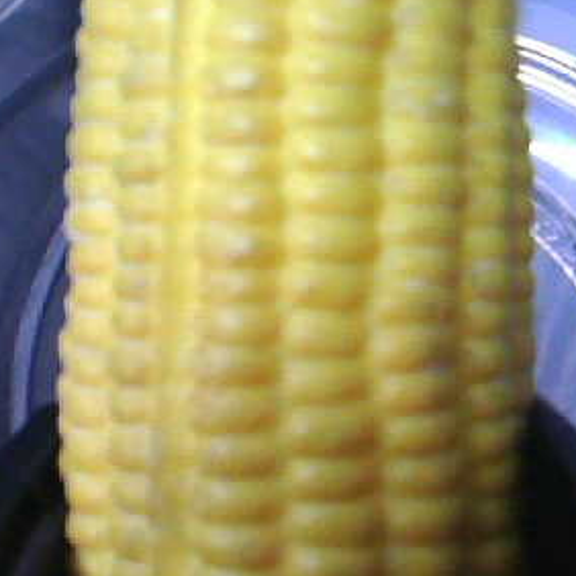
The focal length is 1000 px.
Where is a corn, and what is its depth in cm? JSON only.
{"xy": [297, 344], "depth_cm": 8.1}
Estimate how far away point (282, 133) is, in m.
0.083
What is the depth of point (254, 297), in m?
0.081
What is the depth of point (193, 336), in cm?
8.1
